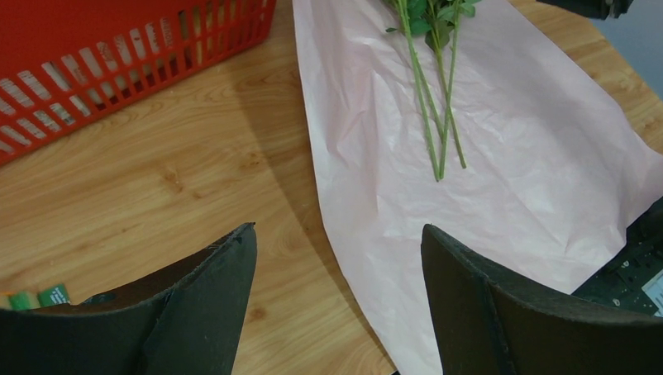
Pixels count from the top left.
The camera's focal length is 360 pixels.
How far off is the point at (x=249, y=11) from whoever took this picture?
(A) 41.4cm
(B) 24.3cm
(A) 41.4cm
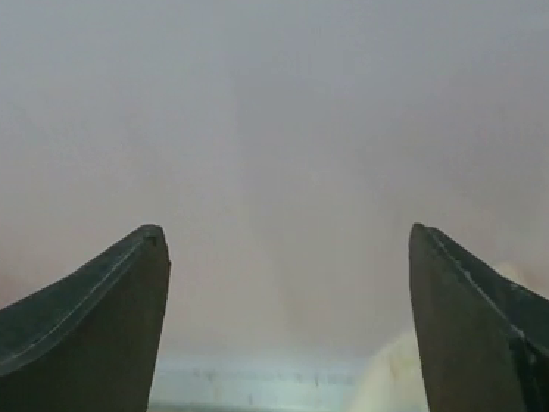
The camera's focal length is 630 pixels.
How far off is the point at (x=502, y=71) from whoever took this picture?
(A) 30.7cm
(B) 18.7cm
(B) 18.7cm
